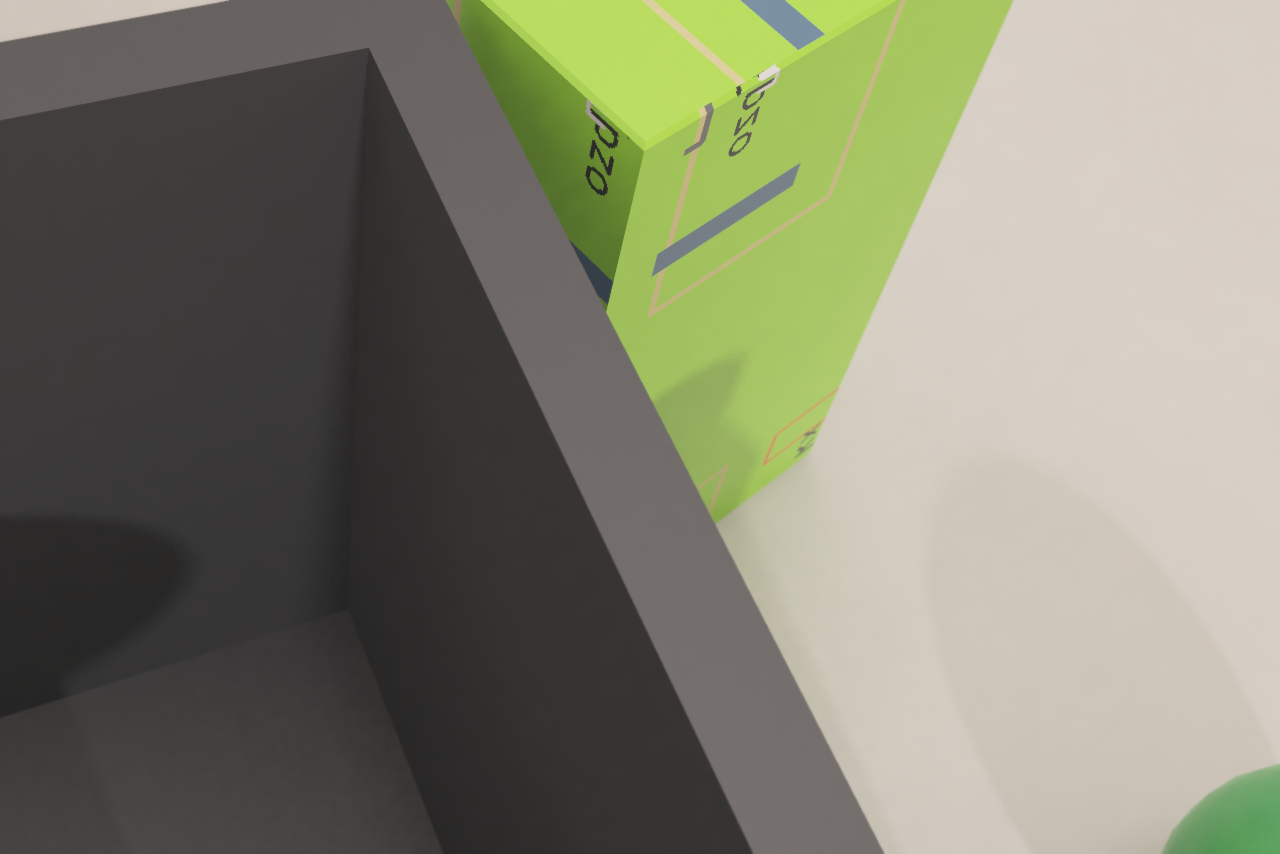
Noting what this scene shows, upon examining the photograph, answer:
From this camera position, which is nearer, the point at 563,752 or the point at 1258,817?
the point at 563,752

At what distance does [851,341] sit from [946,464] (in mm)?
62

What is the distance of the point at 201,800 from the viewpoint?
343mm

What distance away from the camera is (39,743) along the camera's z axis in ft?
1.128

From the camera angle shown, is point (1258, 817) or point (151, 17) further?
point (1258, 817)

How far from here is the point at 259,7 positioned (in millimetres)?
233

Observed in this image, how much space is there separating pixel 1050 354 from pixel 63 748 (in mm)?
256

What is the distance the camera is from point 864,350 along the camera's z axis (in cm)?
43.5

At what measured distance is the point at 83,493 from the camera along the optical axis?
0.292m

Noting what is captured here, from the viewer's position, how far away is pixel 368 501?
0.318m

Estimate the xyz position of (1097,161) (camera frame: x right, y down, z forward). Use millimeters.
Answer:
(129, -75, 485)

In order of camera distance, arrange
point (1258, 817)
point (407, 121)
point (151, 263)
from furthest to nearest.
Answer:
point (1258, 817)
point (151, 263)
point (407, 121)

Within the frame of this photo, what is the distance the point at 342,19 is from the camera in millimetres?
235

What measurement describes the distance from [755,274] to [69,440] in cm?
11.8

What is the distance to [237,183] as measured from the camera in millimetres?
244

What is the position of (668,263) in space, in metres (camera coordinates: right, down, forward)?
(0.004, -0.025, 0.268)

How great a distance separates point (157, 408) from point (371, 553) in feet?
0.202

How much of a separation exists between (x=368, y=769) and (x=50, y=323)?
13.5cm

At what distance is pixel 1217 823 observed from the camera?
32.6 cm

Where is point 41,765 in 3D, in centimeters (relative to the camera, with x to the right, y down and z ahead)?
(-11.9, 6.7, 34.2)

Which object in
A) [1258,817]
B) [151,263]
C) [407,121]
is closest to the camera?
[407,121]

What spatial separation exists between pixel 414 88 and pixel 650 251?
0.155ft

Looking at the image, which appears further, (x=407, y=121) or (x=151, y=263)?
(x=151, y=263)
